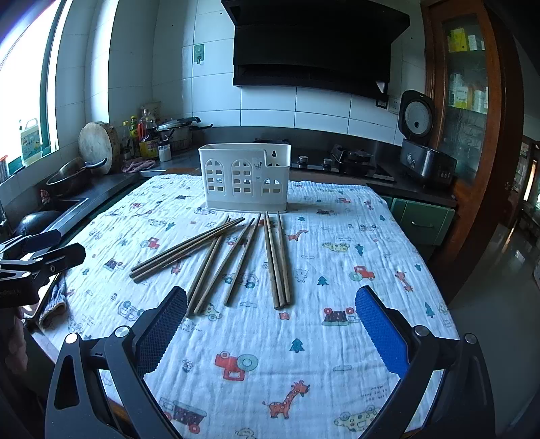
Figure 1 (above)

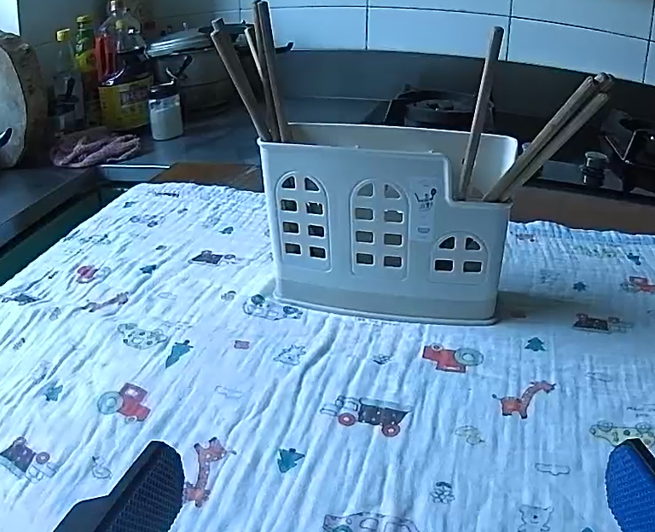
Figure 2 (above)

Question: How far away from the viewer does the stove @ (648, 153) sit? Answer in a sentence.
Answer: I'd estimate 819 mm.

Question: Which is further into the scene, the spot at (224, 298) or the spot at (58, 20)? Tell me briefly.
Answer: The spot at (58, 20), by depth.

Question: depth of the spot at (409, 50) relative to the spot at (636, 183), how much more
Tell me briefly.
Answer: Just about 383 mm.

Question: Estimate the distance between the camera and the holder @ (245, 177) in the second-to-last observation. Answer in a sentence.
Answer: I'd say 424 mm.

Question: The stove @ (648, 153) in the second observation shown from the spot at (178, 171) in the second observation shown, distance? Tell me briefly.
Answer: Roughly 818 mm in a straight line.

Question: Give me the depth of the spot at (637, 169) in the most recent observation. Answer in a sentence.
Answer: It's roughly 821 mm from the lens.

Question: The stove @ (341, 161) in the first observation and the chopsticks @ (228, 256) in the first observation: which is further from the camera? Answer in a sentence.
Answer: The stove is more distant.

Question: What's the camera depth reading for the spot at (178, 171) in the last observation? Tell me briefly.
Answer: Looks like 798 mm.

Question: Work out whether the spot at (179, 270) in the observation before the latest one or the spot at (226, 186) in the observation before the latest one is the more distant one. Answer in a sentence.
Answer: The farther one is the spot at (226, 186) in the observation before the latest one.

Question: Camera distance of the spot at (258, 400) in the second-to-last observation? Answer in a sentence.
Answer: It's 153 mm away.

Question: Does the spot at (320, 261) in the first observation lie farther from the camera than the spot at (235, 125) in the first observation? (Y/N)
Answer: N.

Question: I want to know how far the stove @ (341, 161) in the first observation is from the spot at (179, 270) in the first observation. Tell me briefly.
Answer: About 880 mm.

